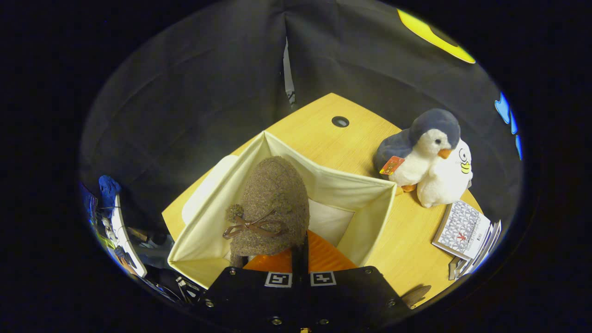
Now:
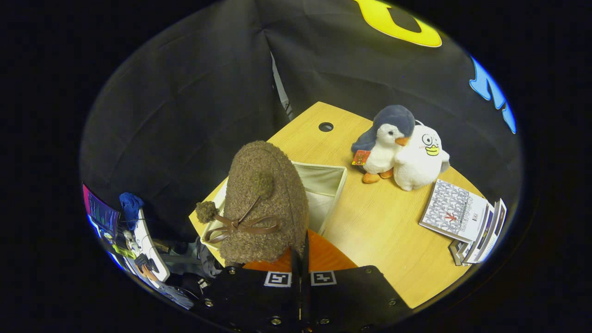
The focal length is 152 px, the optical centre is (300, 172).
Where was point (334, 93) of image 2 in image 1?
[351, 86]
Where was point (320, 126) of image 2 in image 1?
[333, 120]
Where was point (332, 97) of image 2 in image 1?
[348, 90]
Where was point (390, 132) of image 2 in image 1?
[438, 140]
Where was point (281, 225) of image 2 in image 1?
moved
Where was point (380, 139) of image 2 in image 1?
[421, 147]
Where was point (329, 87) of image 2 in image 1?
[347, 78]
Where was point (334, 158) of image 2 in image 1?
[350, 161]
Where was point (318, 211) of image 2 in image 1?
[328, 227]
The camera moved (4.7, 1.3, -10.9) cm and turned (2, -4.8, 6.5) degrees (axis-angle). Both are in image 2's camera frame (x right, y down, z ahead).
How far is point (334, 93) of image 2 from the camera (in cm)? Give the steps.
Match in image 1: (351, 86)
Lens distortion: too large to triangulate
Estimated depth ≈ 60.6 cm
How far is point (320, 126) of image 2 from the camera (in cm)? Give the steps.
Match in image 1: (333, 120)
Lens distortion: too large to triangulate
Estimated depth ≈ 56.3 cm
